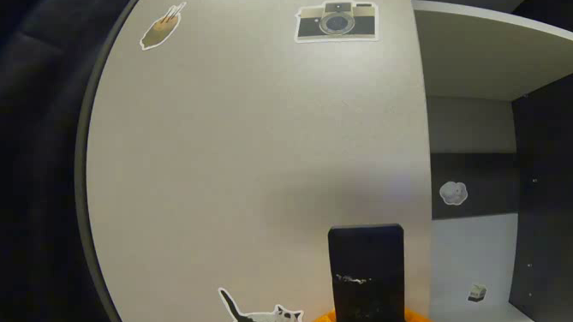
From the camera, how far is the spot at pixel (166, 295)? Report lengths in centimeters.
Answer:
15.5cm
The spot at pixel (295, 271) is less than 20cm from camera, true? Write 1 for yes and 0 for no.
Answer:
1
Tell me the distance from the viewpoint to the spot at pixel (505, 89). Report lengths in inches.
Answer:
11.6in
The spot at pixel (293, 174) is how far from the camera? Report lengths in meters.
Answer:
0.138m
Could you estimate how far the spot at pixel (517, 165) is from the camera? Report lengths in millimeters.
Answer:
340mm
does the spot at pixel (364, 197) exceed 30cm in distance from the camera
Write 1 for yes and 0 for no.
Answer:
0
